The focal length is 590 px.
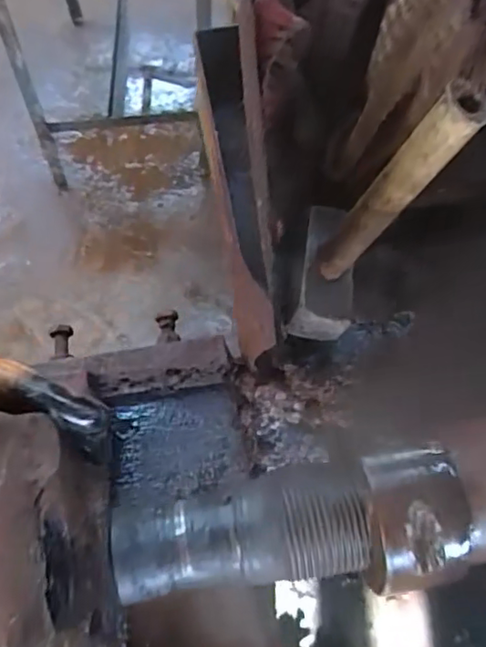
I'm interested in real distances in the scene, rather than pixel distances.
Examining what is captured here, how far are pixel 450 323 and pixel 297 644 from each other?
34.9cm

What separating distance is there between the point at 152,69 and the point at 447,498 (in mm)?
1551

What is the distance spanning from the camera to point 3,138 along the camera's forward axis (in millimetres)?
1498

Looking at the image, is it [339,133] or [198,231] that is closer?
[339,133]

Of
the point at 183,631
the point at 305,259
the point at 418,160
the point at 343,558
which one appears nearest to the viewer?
the point at 343,558

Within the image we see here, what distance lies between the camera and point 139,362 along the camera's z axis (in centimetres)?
42.1

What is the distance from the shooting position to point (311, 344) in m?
0.46

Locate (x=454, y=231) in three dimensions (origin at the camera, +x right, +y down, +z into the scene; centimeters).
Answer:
(17.4, -7.5, 48.0)

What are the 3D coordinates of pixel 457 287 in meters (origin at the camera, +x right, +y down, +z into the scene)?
(0.172, -0.029, 0.470)

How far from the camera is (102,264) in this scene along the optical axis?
1.33m

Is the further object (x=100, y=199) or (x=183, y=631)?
(x=100, y=199)

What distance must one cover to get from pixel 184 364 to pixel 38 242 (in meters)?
1.04

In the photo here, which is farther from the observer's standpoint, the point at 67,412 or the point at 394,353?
the point at 394,353

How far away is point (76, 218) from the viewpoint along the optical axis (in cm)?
138.7

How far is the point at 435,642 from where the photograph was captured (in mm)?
584

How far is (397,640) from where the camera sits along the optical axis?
58.4 centimetres

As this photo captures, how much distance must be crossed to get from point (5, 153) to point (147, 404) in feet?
4.16

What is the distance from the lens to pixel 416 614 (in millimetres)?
595

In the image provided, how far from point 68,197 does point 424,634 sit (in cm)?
121.0

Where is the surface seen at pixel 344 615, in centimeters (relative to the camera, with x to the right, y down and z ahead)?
(10.2, 29.5, 59.1)

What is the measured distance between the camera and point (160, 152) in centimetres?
143.6

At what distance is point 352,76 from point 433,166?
0.16 meters

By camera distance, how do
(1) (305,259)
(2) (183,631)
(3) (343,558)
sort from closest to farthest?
1. (3) (343,558)
2. (2) (183,631)
3. (1) (305,259)
